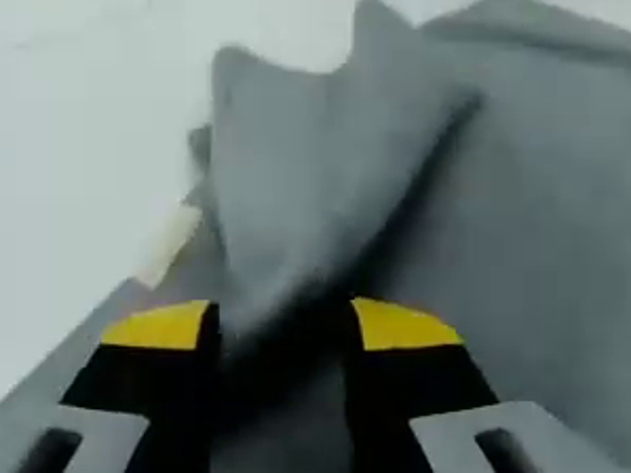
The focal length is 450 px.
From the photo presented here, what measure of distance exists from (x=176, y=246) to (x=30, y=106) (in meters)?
0.19

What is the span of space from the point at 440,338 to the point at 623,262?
0.11 metres

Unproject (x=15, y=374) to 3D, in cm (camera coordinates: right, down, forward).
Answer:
(-11.1, 6.3, 14.1)

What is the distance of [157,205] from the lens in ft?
0.66

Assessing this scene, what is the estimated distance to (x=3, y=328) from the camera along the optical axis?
154 millimetres

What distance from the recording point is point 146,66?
0.29 m

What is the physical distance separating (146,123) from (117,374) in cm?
19.7

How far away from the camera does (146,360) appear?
0.293ft

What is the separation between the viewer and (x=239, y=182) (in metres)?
0.16

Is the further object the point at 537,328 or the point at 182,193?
the point at 182,193

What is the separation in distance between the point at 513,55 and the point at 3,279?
1.066 feet

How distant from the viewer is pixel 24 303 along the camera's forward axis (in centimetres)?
16.3

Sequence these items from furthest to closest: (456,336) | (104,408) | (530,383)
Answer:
(530,383), (456,336), (104,408)

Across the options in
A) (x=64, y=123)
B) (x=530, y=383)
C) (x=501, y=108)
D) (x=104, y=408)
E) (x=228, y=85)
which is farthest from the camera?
(x=64, y=123)

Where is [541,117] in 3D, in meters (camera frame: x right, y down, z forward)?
(0.124, -0.057, 0.215)

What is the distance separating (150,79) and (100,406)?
261mm

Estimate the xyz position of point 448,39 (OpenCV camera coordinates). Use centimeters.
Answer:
(9.8, -13.4, 28.5)

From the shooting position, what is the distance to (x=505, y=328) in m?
0.14

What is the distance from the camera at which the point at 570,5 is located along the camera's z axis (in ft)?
1.11

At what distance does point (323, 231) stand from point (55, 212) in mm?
144

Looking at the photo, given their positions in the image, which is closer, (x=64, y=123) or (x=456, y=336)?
(x=456, y=336)

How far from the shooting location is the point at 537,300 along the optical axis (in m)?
0.15

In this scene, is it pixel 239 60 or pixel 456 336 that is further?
pixel 239 60
